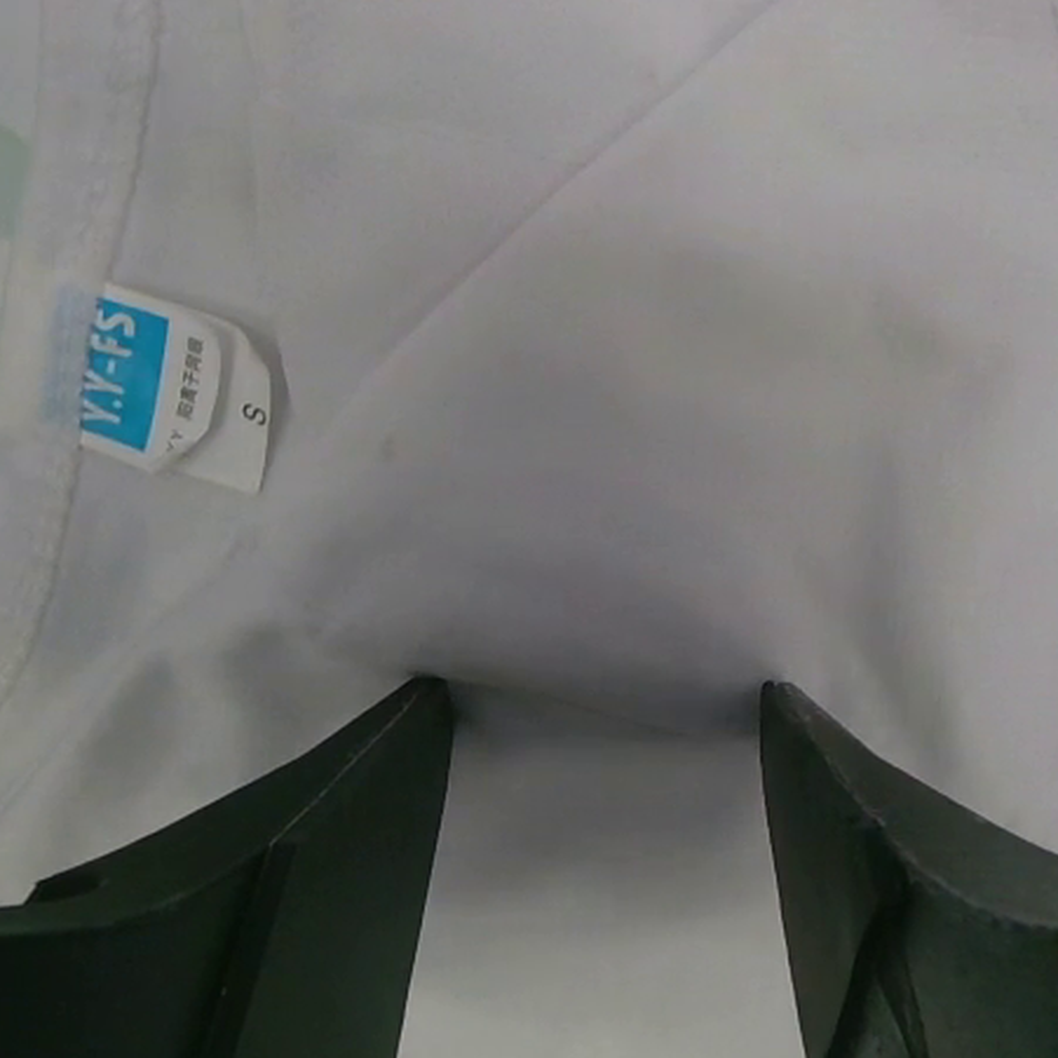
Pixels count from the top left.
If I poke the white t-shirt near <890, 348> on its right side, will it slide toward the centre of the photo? Yes.
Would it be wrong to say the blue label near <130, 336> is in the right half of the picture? Yes.
